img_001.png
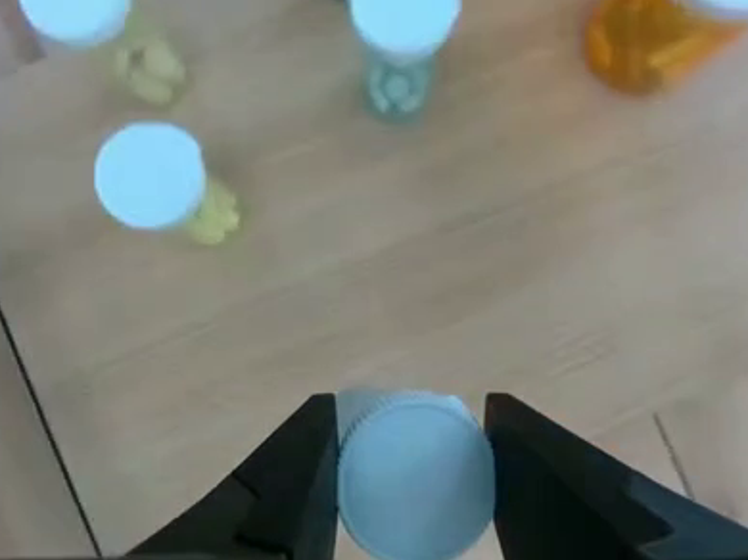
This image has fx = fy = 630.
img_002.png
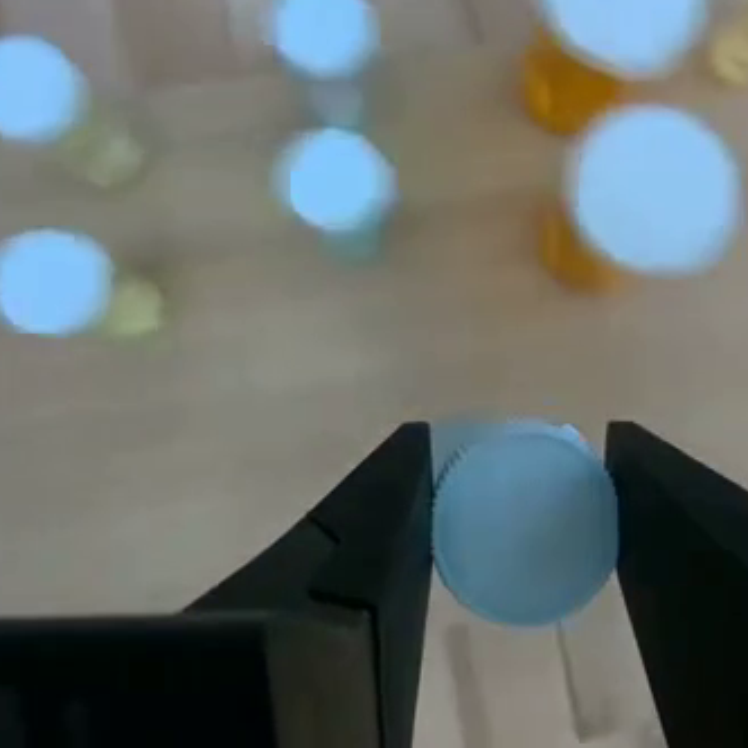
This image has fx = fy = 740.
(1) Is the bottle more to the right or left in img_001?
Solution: Right.
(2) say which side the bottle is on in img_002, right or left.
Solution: Left.
